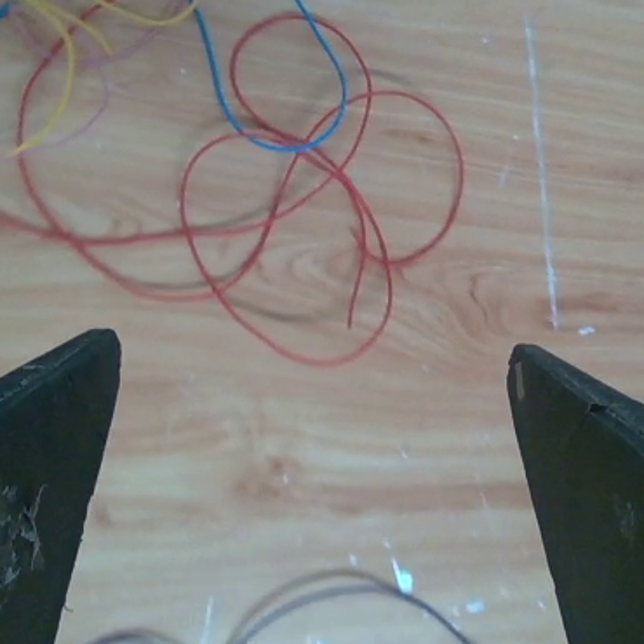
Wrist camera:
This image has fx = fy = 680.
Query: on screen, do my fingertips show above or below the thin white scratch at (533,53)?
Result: The fingertips appear below the thin white scratch at (533,53) in the photo.
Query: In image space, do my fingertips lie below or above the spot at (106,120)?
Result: The fingertips appear below the spot at (106,120) in the shot.
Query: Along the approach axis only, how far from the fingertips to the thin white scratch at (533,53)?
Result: It's 9.6in.
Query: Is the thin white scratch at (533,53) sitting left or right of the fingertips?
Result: Right for the thin white scratch at (533,53).
